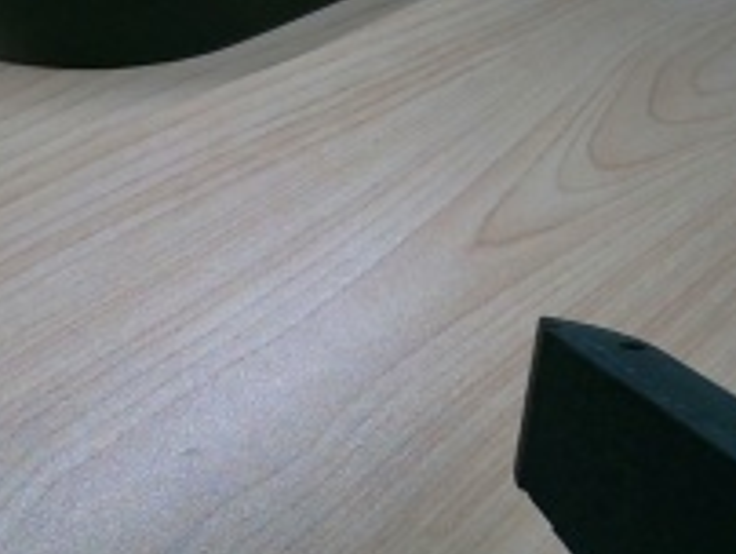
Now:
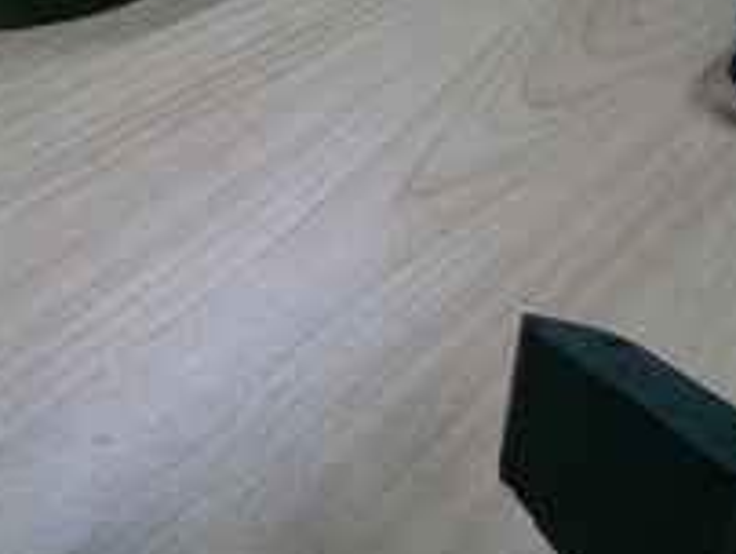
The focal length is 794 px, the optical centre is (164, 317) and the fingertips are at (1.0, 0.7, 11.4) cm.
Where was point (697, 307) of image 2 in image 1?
out of view
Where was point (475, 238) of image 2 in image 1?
[545, 287]
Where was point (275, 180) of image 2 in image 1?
[355, 222]
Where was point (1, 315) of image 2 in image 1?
[98, 333]
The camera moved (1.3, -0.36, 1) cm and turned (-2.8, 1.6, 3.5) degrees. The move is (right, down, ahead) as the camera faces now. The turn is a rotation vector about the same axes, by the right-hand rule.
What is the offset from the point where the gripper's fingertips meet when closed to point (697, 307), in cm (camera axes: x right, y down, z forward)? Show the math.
Match in image 1: out of view, so can't triangulate
Estimated depth ~ 14.9 cm
Right of the camera = (x - centre x) * depth / focal length = (697 - 164) * 14.9 / 794 = 10.0 cm
Down from the camera = (y - centre y) * depth / focal length = (307 - 317) * 14.9 / 794 = -0.2 cm
Offset = (right, down, depth) - fingertips = (10.0, -0.2, 14.9) - (1.0, 0.7, 11.4) = (9.0, -0.9, 3.5) cm
Is that point where the fingertips would close? no
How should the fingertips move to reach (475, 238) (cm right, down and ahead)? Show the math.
Match in image 1: (545, 287)
Lens distortion: small
Corrected for the turn = (545, 287) rotated by (2.8, -1.6, -3.5) degrees = (516, 226)
Disparity in x = 516 - 475 = 41 px
Pixels from centre = 516 - 164 = 352 px
Depth = (focal length * move right - pixels from centre * move ahead) / disparity = (794 * 1.3 - 352 * 1) / 41 = (1032.2 - 352) / 41 = 680.2 / 41 = 16.6 cm
Right of the camera = (x - centre x) * depth / focal length = (475 - 164) * 16.6 / 794 = 6.5 cm
Down from the camera = (y - centre y) * depth / focal length = (238 - 317) * 16.6 / 794 = -1.7 cm
Offset = (right, down, depth) - fingertips = (6.5, -1.7, 16.6) - (1.0, 0.7, 11.4) = (5.5, -2.4, 5.2) cm
Is that point where the fingertips would close? no
